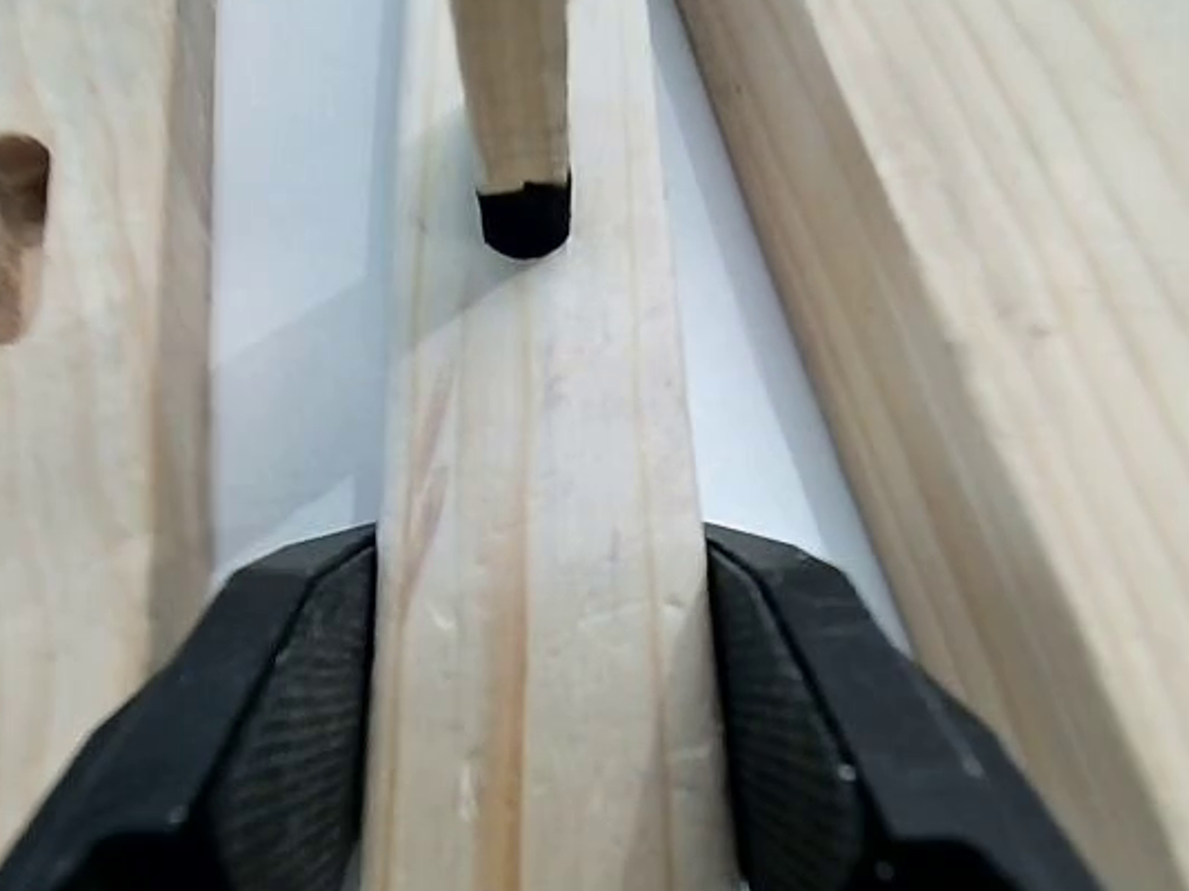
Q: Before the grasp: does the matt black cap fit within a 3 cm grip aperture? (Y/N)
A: Y
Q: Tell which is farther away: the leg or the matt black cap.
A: matt black cap
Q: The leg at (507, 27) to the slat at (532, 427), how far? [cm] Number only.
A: 4.3
